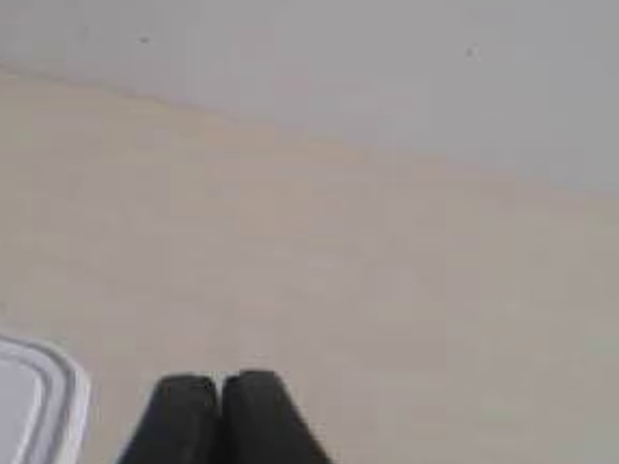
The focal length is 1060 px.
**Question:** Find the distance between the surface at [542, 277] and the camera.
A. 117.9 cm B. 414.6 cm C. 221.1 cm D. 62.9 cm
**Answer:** D. 62.9 cm

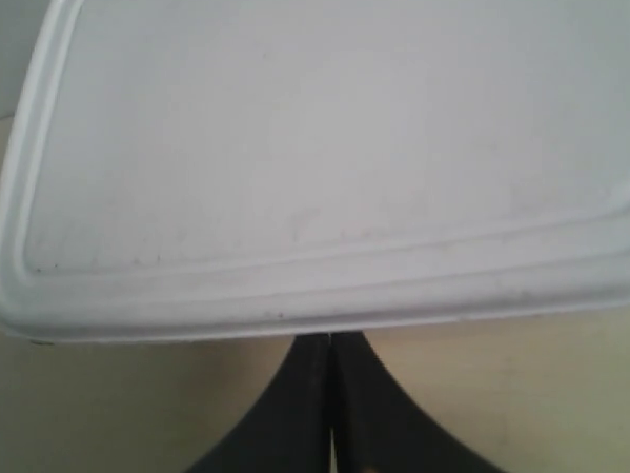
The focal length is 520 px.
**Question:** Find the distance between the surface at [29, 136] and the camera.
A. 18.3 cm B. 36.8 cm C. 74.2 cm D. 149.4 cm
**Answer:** A. 18.3 cm

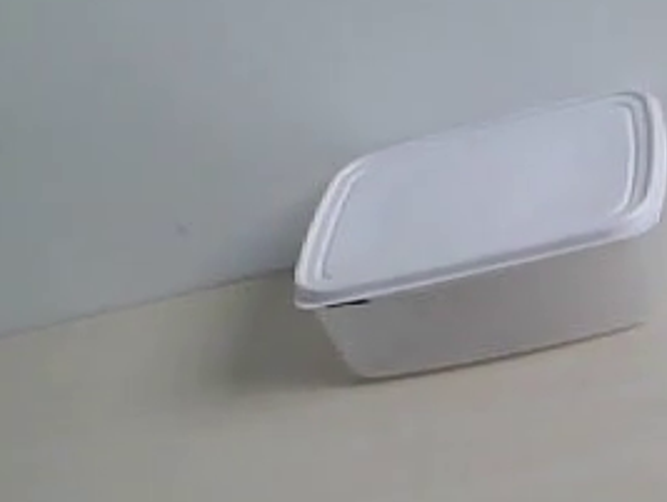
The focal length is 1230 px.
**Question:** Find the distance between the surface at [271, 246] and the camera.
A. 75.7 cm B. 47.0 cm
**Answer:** A. 75.7 cm

